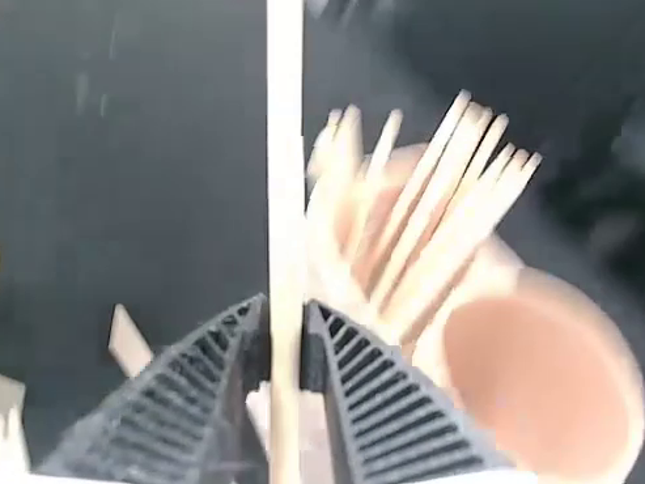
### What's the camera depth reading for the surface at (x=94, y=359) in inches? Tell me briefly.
Approximately 13.0 inches.

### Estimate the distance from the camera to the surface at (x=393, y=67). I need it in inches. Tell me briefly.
Somewhere near 20.5 inches.

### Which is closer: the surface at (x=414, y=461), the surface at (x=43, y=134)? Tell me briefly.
The surface at (x=414, y=461) is closer to the camera.

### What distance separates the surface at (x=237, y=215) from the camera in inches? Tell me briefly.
It's roughly 15.8 inches from the lens.

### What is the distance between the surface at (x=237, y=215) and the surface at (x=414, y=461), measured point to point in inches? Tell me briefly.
Estimated: 12.8 inches.

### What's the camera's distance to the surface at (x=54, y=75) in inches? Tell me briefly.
That's 16.4 inches.

